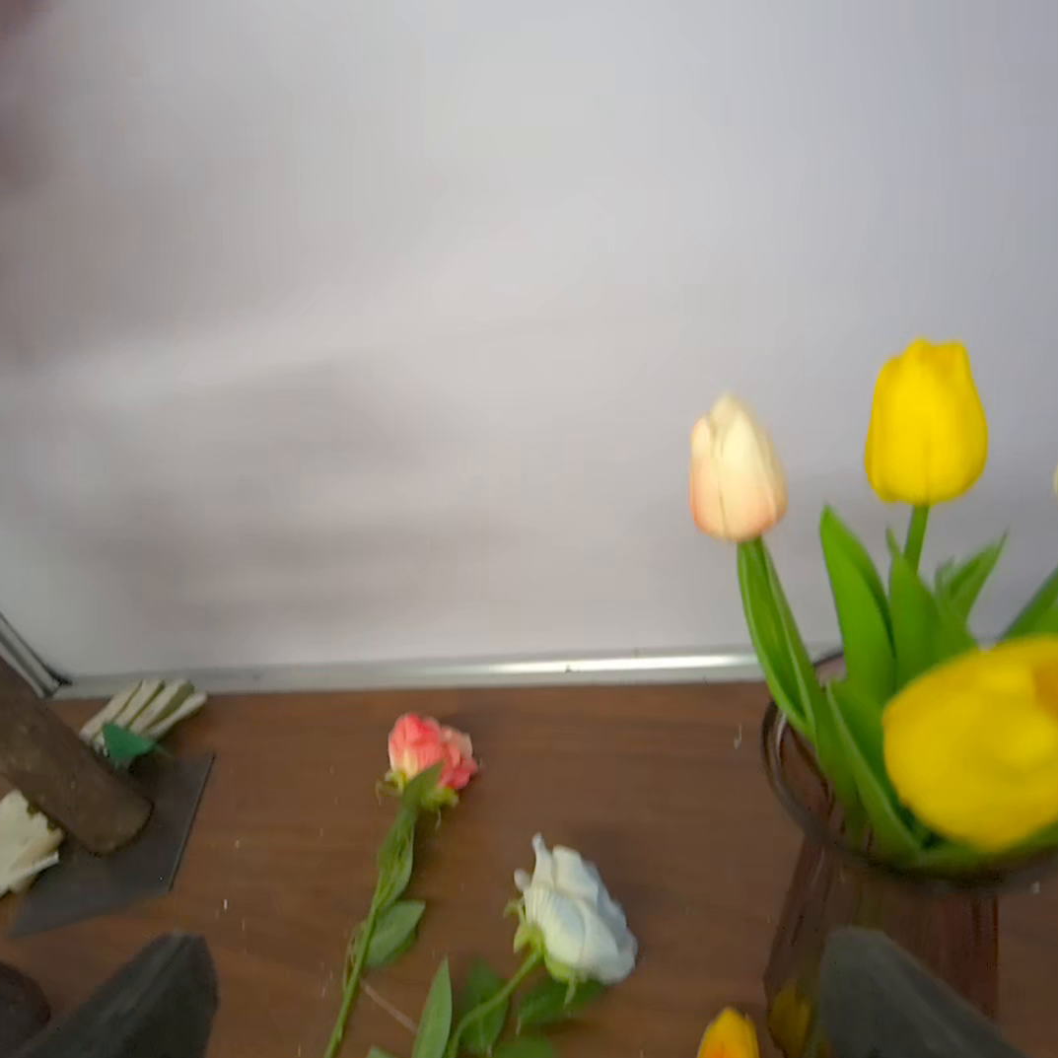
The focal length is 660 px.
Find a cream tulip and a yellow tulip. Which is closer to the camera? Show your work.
Cream tulip: pixel (737, 478), depth ≈ 22.9 cm
Yellow tulip: pixel (1006, 733), depth ≈ 12.4 cm
Comparison: 12.4 < 22.9
Closer to the camera: yellow tulip
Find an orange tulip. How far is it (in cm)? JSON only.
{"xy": [730, 1045], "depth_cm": 34.4}
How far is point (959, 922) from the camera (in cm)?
23.2
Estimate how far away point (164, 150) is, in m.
0.448
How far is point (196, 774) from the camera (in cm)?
66.6
